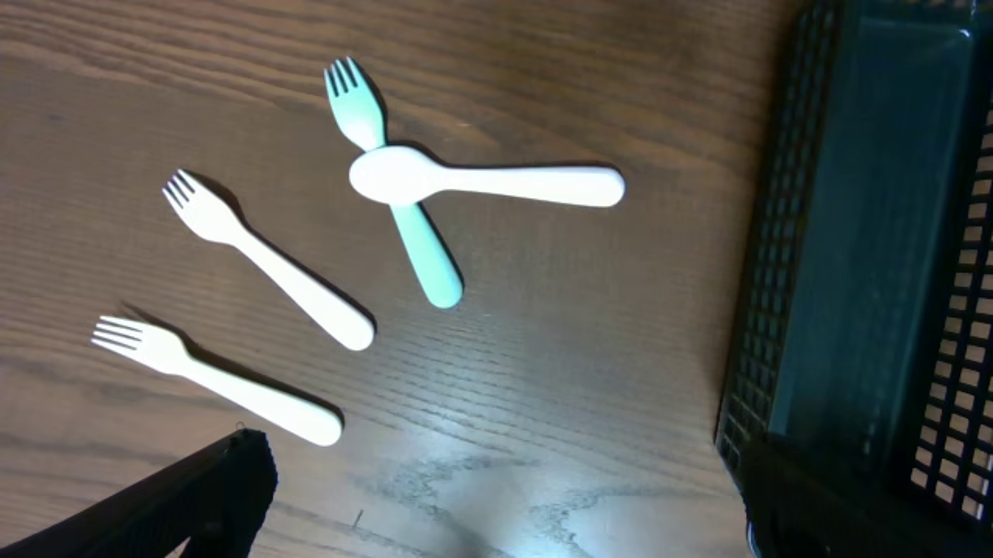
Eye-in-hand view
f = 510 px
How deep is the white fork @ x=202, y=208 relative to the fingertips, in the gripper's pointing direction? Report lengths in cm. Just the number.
22.2
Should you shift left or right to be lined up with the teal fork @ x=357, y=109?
left
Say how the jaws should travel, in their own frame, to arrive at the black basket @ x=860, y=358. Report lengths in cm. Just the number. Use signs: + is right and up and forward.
(20.6, -9.4, 16.7)
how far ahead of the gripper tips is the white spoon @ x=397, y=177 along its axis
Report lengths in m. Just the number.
0.219
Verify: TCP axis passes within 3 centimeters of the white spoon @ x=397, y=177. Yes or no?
No
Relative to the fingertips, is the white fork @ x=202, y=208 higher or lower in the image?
Higher
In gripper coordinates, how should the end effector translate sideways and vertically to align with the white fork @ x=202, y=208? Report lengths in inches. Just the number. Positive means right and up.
(-7.2, -0.9)
